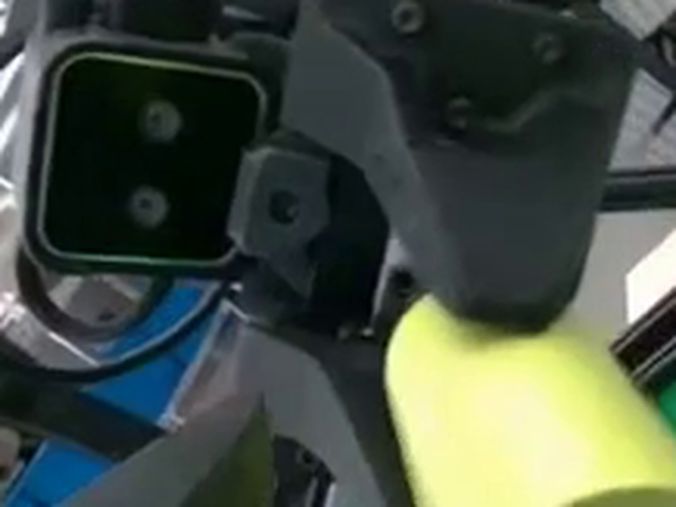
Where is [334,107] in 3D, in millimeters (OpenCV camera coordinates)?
(0, -24, 166)

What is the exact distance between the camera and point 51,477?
2.997 m

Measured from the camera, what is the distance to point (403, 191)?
14.1cm

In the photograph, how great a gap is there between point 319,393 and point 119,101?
0.075 m

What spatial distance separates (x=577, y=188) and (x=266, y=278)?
86mm

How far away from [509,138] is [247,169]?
0.069 m

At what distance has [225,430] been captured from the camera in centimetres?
9.4

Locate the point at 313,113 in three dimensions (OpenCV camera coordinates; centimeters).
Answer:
(-0.4, -2.4, 17.0)

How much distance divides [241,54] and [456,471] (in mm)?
133

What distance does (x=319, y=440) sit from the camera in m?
0.162

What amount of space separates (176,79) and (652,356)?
506 mm

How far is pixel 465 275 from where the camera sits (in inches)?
4.78

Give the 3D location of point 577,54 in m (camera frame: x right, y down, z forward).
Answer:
(0.041, -0.034, 0.167)

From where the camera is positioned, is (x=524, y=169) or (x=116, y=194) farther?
(x=116, y=194)

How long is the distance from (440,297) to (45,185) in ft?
0.357

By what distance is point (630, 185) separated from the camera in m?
0.560

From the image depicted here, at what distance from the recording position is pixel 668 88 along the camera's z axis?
265.2cm

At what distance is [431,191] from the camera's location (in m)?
0.136

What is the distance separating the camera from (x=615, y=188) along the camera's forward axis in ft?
1.845
